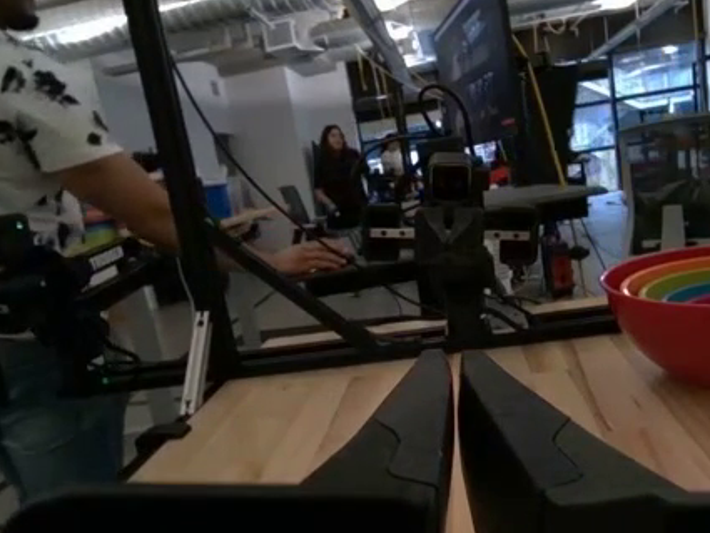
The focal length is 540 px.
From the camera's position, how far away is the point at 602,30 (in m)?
5.055

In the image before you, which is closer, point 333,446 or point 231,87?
point 333,446

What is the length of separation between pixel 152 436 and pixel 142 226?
40.5 centimetres

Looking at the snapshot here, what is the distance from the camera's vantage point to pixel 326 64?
5.226 metres

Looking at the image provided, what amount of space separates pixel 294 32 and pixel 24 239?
15.102ft

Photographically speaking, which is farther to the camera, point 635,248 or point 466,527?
point 635,248

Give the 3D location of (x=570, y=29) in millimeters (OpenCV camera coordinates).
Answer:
(2070, -2275, 5082)

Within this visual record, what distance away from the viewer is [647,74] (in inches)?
189.24

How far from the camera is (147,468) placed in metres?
0.581

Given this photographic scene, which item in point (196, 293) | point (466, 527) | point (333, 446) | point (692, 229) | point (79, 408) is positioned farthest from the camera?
point (692, 229)

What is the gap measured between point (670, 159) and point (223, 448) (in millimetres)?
2438

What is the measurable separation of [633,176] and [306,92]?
11.594 feet

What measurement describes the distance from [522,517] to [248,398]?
0.693 meters

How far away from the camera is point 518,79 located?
3.872ft

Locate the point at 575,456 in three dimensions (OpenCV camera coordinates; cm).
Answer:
(2.7, 2.3, 6.3)

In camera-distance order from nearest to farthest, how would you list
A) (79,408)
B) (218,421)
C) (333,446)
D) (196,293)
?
(333,446) < (218,421) < (196,293) < (79,408)

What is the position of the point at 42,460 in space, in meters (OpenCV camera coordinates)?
(-0.498, 0.311, 0.896)

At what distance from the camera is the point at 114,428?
3.096ft

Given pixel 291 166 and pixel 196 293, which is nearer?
pixel 196 293

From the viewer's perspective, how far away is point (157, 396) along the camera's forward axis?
849 mm

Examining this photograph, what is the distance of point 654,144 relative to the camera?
241.6 cm

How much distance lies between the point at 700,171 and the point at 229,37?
4201mm

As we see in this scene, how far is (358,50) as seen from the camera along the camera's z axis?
5135 mm
